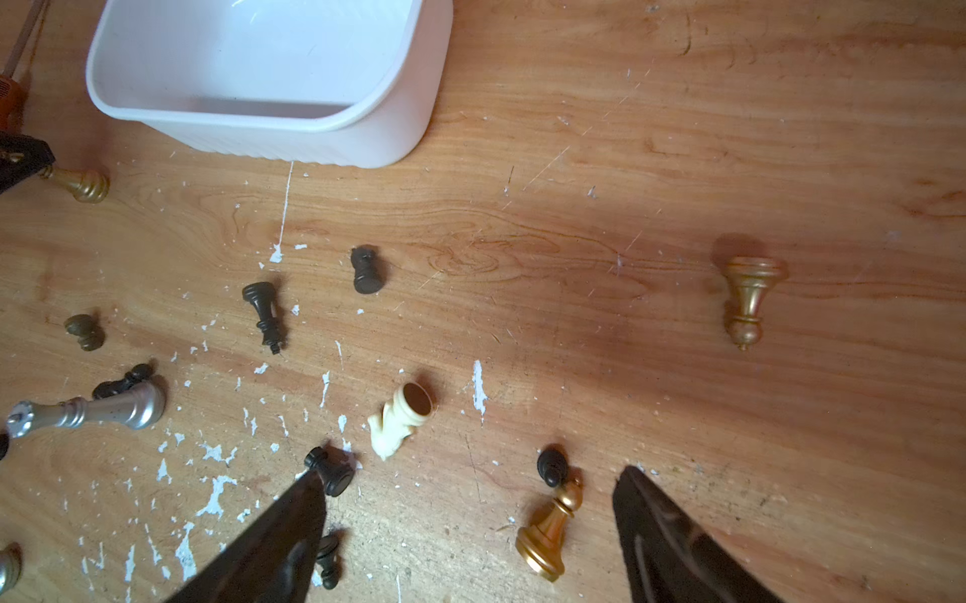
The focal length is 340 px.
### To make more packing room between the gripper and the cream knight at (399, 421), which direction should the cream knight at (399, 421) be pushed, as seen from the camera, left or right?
left

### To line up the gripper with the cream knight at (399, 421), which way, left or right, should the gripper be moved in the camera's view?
left

